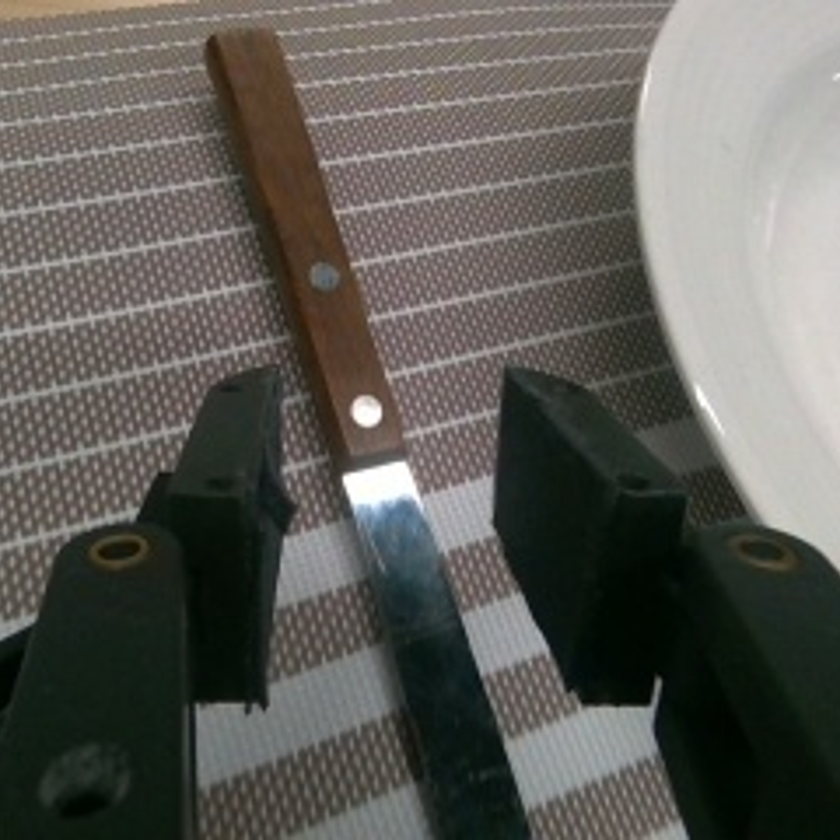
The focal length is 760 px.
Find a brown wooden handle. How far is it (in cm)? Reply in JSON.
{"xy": [323, 302], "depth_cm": 14.4}
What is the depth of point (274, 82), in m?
0.158
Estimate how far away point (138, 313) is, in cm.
14.6
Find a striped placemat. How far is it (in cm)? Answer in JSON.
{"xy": [54, 271], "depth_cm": 14.6}
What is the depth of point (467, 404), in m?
0.153
